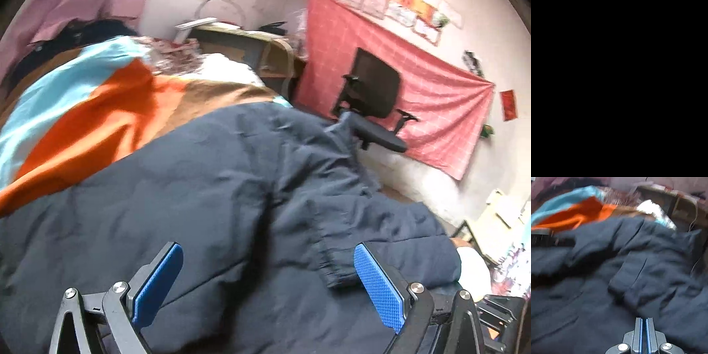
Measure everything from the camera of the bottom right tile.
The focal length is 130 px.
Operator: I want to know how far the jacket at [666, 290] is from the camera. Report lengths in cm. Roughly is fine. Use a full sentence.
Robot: The jacket at [666, 290] is at a depth of 20 centimetres.
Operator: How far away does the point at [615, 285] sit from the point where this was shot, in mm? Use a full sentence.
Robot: The point at [615, 285] sits 211 millimetres from the camera.
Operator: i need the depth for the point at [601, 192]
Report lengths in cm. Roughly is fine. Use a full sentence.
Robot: In this image, the depth of the point at [601, 192] is roughly 55 centimetres.
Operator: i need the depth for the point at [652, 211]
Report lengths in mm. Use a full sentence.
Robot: Measured from the camera, the point at [652, 211] is 547 millimetres away.
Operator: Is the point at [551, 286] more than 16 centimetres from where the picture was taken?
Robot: yes
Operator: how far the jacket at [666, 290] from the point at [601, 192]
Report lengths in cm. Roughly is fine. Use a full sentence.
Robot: The actual distance between the jacket at [666, 290] and the point at [601, 192] is close to 56 centimetres.
